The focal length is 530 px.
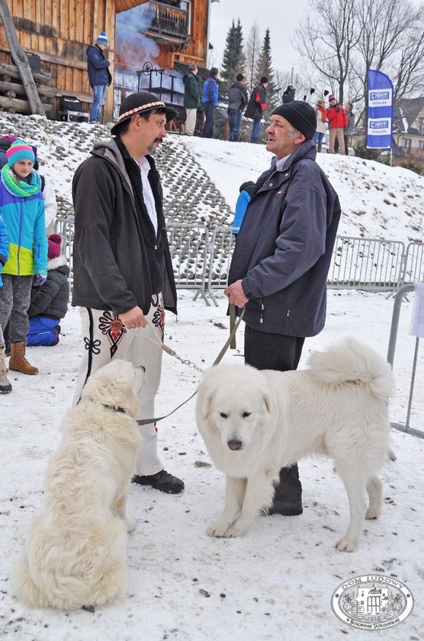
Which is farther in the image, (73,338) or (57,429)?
(73,338)

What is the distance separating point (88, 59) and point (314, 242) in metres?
16.2

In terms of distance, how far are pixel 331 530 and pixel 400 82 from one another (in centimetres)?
4470

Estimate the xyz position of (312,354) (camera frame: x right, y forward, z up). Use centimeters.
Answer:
(62, 324, -21)

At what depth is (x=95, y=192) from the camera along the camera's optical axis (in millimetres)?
2910

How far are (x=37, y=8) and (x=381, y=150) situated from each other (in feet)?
57.9

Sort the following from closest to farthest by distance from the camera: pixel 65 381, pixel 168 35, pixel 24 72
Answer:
pixel 65 381 < pixel 24 72 < pixel 168 35

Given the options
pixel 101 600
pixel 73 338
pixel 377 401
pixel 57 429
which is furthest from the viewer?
pixel 73 338

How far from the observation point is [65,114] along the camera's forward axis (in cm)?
1741

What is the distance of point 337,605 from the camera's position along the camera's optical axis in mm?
2518

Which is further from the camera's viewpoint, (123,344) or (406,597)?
(123,344)

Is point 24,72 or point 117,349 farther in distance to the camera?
point 24,72

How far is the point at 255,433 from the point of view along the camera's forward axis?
288 centimetres

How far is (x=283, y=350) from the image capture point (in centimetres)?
327

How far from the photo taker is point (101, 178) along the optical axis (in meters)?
2.94

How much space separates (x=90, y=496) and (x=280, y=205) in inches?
74.7

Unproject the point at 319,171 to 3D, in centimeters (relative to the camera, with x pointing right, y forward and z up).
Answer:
(63, 308, 87)

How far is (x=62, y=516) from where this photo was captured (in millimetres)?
2297

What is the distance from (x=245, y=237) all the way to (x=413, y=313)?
193cm

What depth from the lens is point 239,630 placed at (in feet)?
7.61

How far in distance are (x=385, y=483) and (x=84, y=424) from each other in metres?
2.37

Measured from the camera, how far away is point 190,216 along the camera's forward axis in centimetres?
1438

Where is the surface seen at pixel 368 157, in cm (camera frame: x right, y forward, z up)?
(787, 2645, 819)
